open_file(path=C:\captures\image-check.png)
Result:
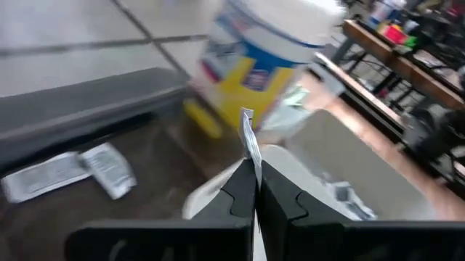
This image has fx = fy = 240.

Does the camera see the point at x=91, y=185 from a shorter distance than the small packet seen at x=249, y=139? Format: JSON {"answer": false}
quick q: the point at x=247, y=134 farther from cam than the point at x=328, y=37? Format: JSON {"answer": false}
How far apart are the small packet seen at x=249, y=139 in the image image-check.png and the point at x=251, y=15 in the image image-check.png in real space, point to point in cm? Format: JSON {"answer_cm": 12.3}
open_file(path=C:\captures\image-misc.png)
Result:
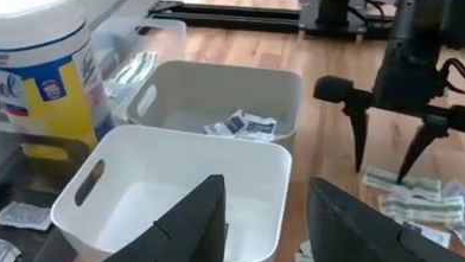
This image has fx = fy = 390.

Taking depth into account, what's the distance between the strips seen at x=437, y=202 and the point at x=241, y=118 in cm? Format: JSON {"answer_cm": 25.0}
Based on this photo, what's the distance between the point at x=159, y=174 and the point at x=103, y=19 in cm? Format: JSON {"answer_cm": 273.6}
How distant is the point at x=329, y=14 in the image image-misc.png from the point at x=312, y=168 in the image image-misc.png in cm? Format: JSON {"answer_cm": 37.7}
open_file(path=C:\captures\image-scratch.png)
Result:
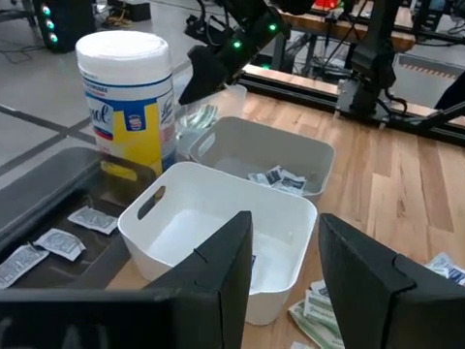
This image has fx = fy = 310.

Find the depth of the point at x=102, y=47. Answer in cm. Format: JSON {"answer_cm": 36.4}
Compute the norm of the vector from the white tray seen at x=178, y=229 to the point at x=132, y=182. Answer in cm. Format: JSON {"answer_cm": 8.6}
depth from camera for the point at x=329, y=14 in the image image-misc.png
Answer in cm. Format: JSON {"answer_cm": 72.1}
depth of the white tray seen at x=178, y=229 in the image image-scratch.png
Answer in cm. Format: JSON {"answer_cm": 42.7}
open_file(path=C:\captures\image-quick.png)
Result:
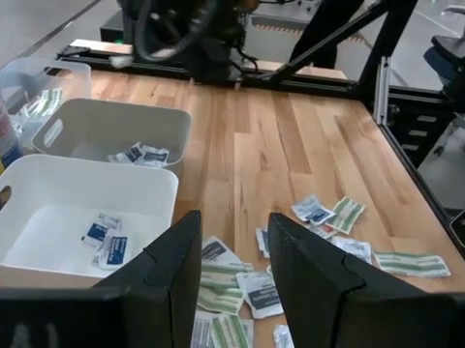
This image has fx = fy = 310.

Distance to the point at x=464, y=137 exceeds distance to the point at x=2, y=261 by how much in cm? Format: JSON {"answer_cm": 216.2}
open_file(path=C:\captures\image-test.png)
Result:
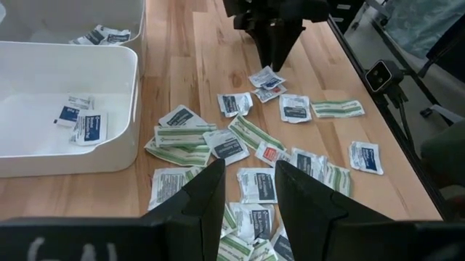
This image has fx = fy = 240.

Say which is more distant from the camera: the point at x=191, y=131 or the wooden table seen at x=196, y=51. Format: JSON {"answer": "wooden table seen at x=196, y=51"}
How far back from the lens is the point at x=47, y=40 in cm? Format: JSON {"answer_cm": 37.7}
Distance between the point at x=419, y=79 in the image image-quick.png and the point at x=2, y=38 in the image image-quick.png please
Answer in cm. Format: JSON {"answer_cm": 363.2}
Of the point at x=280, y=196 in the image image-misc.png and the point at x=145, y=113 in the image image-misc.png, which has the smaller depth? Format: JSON {"answer": "point at x=280, y=196 in the image image-misc.png"}
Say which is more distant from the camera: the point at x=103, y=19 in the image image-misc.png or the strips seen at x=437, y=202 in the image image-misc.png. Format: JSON {"answer": "point at x=103, y=19 in the image image-misc.png"}
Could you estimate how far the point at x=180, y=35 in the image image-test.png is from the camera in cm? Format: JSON {"answer_cm": 44.3}
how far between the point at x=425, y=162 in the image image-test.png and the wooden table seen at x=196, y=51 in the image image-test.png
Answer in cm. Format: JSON {"answer_cm": 42.1}
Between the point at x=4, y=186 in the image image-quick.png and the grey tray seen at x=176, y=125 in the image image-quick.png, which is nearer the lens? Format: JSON {"answer": "point at x=4, y=186 in the image image-quick.png"}
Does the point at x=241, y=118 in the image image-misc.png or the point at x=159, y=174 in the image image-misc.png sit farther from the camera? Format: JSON {"answer": "point at x=241, y=118 in the image image-misc.png"}
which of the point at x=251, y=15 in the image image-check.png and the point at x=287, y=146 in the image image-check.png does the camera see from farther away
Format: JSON {"answer": "point at x=287, y=146 in the image image-check.png"}
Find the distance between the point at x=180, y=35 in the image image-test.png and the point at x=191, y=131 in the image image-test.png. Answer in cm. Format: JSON {"answer_cm": 22.0}
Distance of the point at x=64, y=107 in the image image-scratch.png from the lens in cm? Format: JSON {"answer_cm": 232.1}
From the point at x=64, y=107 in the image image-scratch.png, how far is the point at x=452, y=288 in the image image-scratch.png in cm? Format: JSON {"answer_cm": 261.9}
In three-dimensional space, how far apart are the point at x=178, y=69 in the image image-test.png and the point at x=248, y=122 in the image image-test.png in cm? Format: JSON {"answer_cm": 15.2}
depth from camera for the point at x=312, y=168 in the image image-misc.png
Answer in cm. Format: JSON {"answer_cm": 46.6}
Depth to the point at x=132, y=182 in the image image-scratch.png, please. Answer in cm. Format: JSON {"answer_cm": 42.9}
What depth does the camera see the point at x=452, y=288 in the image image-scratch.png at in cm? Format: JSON {"answer_cm": 5.7}
